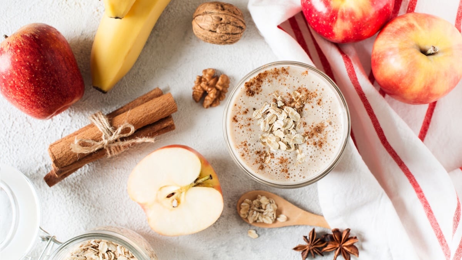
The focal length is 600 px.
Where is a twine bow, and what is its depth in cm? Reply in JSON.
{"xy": [107, 138], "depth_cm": 45.0}
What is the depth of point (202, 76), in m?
0.472
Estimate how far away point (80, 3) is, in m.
0.469
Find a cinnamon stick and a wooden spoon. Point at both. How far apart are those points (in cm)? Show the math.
Cinnamon stick: pixel (101, 152), depth ≈ 46.0 cm
Wooden spoon: pixel (284, 210), depth ≈ 47.7 cm
Difference in the image plane ≈ 14.9 cm
Depth difference = 47.7 − 46.0 = 1.7 cm
Distance = √(difference in the image plane² + depth difference²) = √(14.9² + 1.7²) = 15.0 cm
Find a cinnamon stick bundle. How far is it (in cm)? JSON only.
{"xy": [132, 114], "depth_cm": 45.3}
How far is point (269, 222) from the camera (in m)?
0.473
